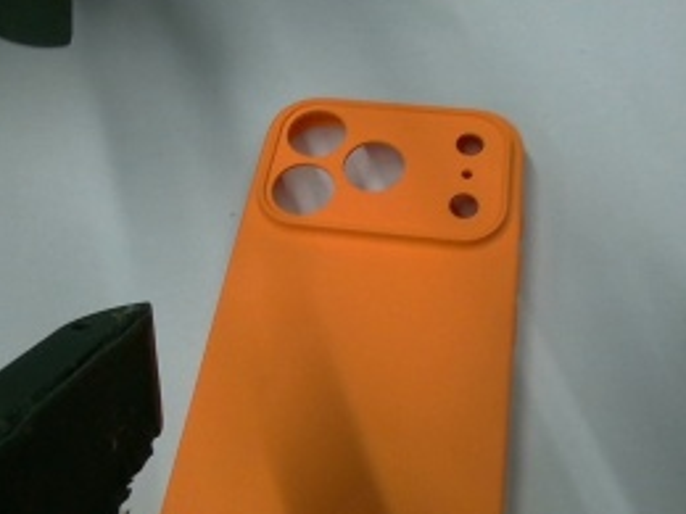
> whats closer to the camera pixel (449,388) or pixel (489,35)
pixel (449,388)
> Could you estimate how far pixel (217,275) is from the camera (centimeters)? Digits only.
16.7
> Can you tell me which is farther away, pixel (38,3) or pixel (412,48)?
pixel (412,48)
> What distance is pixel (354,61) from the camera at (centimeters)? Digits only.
19.8
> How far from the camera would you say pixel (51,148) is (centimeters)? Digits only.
19.6
